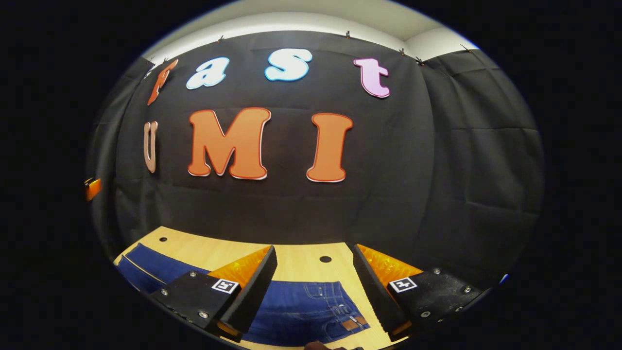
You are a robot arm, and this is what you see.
<question>The wooden table near (x=218, y=250) — depth?</question>
<answer>Roughly 55.8 cm.</answer>
<question>The point at (x=208, y=149) — depth?</question>
<answer>Roughly 50.4 cm.</answer>
<question>The point at (x=282, y=65) — depth?</question>
<answer>Roughly 45.7 cm.</answer>
<question>The point at (x=250, y=206) — depth?</question>
<answer>Roughly 58.9 cm.</answer>
<question>The point at (x=345, y=263) — depth?</question>
<answer>Roughly 57.3 cm.</answer>
<question>The point at (x=205, y=117) — depth?</question>
<answer>Roughly 46.8 cm.</answer>
